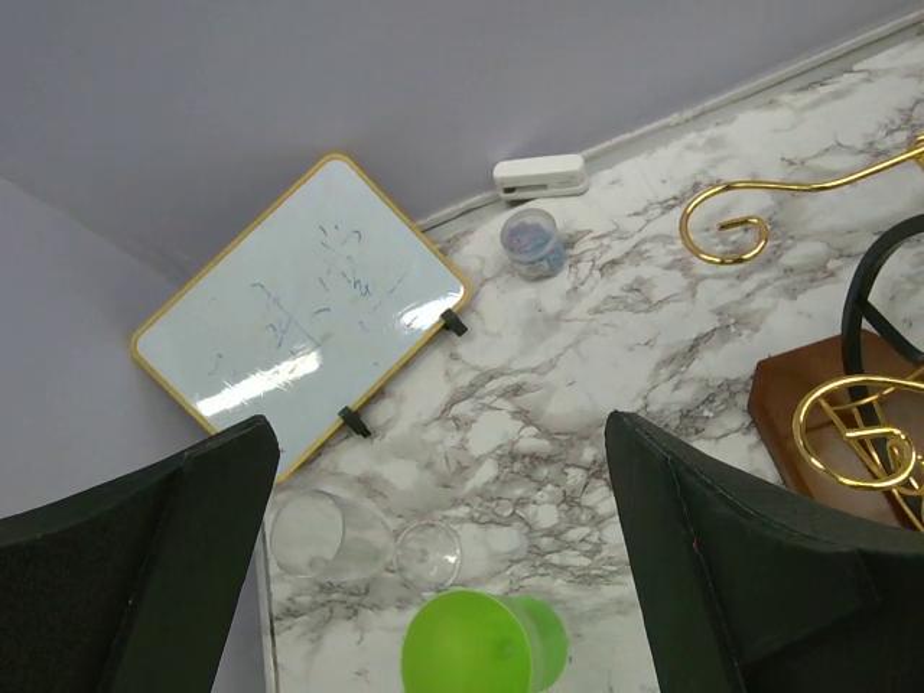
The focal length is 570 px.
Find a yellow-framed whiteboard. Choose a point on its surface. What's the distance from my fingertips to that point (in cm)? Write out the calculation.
Where the fingertips would meet: at (439, 424), depth ~ 14.9 cm
Yellow-framed whiteboard: at (293, 325), depth ~ 58.4 cm
Forward = object depth - fingertip depth = 58.4 - 14.9 = 43.5 cm
Right of the fingertips ~ -17.2 cm
Down from the fingertips ~ -4.8 cm
Total distance = sqrt(forward**2 + right**2 + down**2) = sqrt(43.5**2 + (-17.2)**2 + (-4.8)**2) = 47.0 cm
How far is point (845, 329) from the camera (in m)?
0.412
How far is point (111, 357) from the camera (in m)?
0.546
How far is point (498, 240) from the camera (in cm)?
65.1
